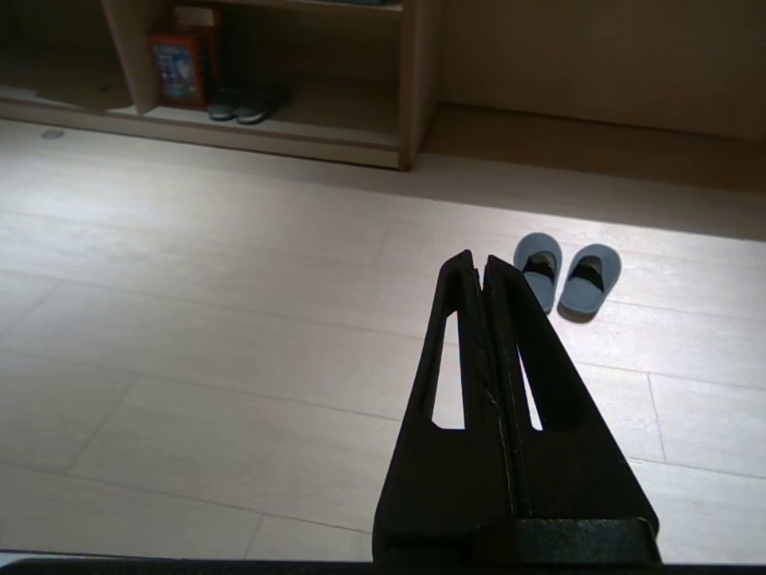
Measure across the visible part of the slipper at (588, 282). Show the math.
True span ≈ 9.6 cm
Edge pixels: (569, 272), (608, 292)
Span in the image = √((608 − 569)² + (292 − 272)²) = 44 px
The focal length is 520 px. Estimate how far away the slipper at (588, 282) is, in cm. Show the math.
Distance = focal length × true span / span in the image = 520 × 9.6 / 44 = 113.5 cm
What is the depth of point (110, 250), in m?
1.168
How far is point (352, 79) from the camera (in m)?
1.826
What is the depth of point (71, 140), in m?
1.535
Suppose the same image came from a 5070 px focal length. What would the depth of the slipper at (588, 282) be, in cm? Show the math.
Distance = focal length × true span / span in the image = 5070 × 9.6 / 44 = 1106.2 cm
